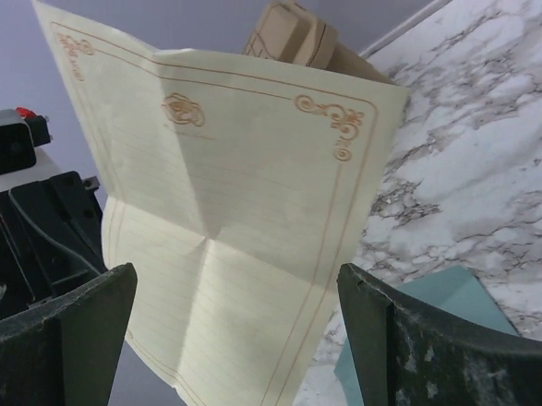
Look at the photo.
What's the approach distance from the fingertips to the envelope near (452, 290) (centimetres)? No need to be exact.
10 cm
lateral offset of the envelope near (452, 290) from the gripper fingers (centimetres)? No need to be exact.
right by 22 cm
